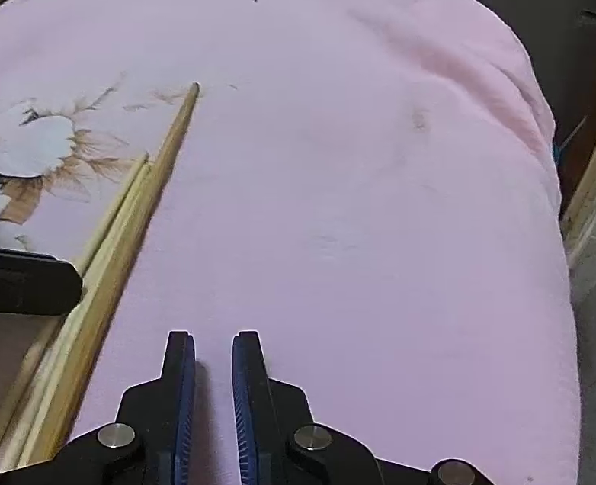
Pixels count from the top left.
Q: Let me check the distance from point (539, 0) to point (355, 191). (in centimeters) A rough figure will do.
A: Measured in 3D, the distance from point (539, 0) to point (355, 191) is 104 centimeters.
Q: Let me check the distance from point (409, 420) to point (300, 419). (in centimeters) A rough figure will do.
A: Measured in 3D, the distance from point (409, 420) to point (300, 419) is 5 centimeters.
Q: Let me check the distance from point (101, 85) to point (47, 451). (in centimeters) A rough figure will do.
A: Measured in 3D, the distance from point (101, 85) to point (47, 451) is 21 centimeters.
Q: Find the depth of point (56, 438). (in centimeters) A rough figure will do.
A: The camera is separated from point (56, 438) by 11 centimeters.
